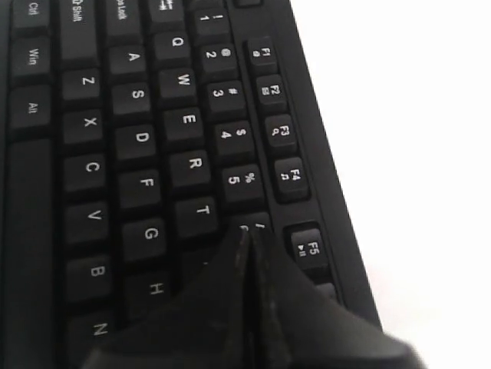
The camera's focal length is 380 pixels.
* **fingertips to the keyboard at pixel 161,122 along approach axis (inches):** 2
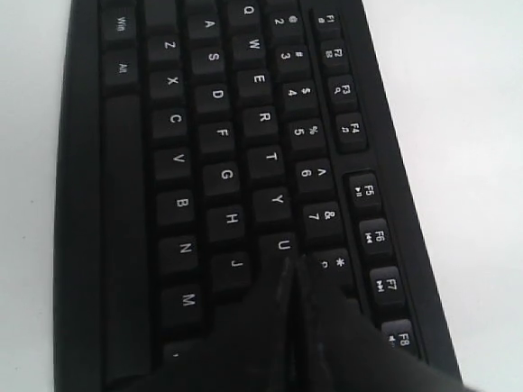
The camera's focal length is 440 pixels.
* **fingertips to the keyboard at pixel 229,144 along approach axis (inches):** 3
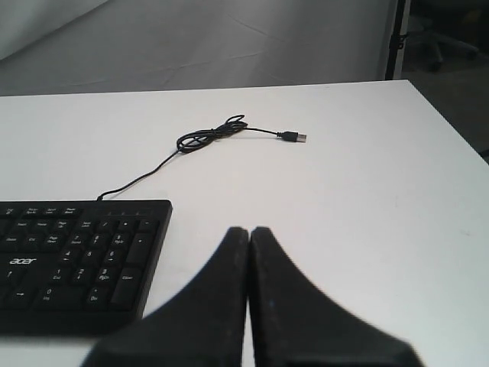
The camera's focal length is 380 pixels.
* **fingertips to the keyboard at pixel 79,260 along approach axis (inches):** 7
